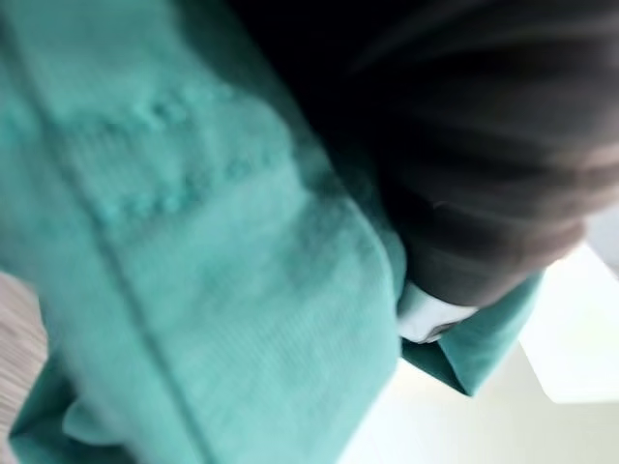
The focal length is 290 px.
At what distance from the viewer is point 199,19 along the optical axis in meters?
0.065

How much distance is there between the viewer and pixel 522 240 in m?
0.074

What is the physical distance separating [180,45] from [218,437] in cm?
8.3

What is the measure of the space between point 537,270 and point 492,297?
14mm

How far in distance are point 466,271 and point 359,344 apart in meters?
0.036

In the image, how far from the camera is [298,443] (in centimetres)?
7.1

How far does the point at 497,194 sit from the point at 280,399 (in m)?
0.066

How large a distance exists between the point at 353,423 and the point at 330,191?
62 millimetres

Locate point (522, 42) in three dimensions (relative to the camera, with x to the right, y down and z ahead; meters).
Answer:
(0.034, -0.033, 0.049)

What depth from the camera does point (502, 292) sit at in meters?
0.086

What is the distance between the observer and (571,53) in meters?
0.048

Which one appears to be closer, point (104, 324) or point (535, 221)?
point (104, 324)

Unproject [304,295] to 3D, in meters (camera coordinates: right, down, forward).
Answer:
(-0.003, 0.012, 0.062)

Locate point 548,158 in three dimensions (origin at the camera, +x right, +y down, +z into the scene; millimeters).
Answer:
(47, -17, 60)

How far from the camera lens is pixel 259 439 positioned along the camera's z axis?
0.065 meters

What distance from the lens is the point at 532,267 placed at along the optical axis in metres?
0.079

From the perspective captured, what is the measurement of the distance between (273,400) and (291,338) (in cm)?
1.3

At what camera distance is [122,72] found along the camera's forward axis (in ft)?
0.192

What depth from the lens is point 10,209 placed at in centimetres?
4.3

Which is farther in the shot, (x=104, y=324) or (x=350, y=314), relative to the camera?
(x=350, y=314)

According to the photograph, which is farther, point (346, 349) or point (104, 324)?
point (346, 349)
